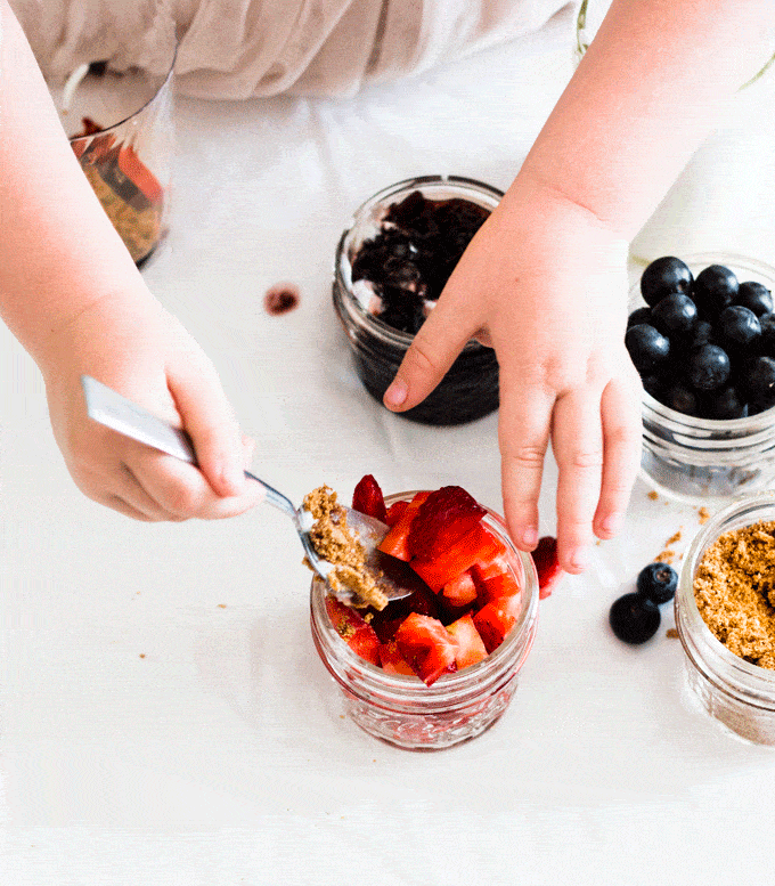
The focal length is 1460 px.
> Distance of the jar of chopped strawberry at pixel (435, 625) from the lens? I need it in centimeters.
That's 42.6 centimeters.
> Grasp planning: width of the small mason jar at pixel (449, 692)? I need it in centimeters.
The small mason jar at pixel (449, 692): about 7.6 centimeters.
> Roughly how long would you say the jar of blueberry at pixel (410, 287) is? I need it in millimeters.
Best guess, 85 millimeters.
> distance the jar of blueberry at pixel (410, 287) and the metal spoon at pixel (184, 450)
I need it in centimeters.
I get 12.4 centimeters.
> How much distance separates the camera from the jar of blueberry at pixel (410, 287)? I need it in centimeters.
50.2 centimeters from the camera.
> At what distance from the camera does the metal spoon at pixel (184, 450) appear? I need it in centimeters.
Its depth is about 41.2 centimeters.
